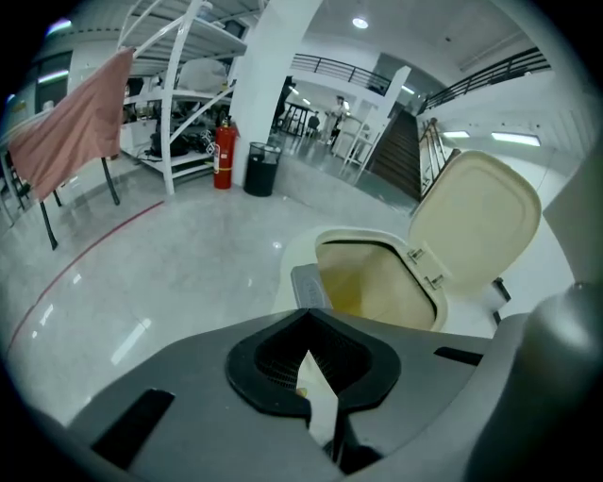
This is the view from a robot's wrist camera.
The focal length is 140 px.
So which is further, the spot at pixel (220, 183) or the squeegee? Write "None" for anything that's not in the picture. None
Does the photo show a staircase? Yep
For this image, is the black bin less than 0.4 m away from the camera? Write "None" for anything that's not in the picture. Nope
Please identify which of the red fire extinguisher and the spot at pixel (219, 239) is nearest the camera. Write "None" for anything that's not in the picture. The spot at pixel (219, 239)
